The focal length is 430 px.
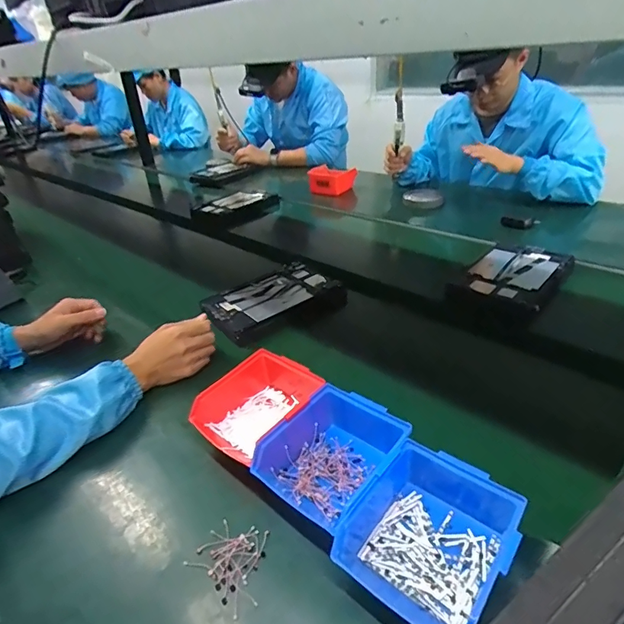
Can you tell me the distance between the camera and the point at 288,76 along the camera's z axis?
1643 mm

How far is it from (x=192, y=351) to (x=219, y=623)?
0.356 m

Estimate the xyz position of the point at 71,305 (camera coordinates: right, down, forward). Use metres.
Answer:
(-0.422, -0.012, 0.753)

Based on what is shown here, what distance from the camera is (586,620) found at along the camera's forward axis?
128 millimetres

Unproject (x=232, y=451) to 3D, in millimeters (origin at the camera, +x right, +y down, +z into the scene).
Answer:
(-92, 162, 499)

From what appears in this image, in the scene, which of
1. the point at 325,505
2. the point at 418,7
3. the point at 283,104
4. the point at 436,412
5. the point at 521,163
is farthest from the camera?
the point at 283,104

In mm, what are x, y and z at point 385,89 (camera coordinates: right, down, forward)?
(406, -1233, 2385)

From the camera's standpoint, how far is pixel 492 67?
100.2 cm

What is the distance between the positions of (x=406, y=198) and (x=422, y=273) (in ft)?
0.998

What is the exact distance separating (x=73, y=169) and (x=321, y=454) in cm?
254.1

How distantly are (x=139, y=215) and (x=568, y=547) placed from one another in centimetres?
161.6

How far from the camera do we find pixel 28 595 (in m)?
0.411

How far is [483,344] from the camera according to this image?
2.858 feet

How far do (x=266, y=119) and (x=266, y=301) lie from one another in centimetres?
125.6

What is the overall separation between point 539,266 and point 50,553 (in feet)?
2.908

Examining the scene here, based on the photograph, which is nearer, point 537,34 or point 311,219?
point 537,34

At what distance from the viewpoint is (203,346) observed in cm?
65.7

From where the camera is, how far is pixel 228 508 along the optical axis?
0.464 m

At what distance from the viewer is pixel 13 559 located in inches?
17.33

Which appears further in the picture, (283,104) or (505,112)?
(283,104)

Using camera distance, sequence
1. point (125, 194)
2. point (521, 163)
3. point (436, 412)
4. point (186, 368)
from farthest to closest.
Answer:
point (125, 194) > point (521, 163) > point (186, 368) > point (436, 412)

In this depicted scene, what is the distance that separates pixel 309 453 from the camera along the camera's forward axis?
1.670ft

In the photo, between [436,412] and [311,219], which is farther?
[311,219]
